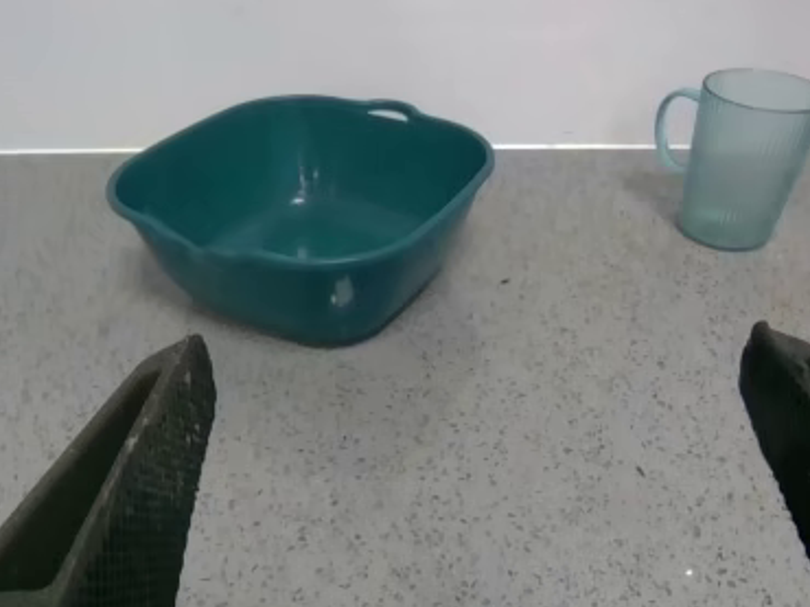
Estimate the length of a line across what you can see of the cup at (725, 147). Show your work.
True size ~ 12.5 cm
Endpoints: (687, 234), (760, 70)
Size in pixels = sqrt((760 - 687)**2 + (234 - 70)**2) = 180 px
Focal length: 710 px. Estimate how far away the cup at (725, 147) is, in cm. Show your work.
Distance = focal length * true size / size in pixels = 710 * 12.5 / 180 = 49.3 cm
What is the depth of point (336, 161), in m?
0.546
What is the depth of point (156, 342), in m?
0.441
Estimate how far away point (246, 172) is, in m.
0.527
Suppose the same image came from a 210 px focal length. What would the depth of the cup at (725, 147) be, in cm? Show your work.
Distance = focal length * true size / size in pixels = 210 * 12.5 / 180 = 14.6 cm
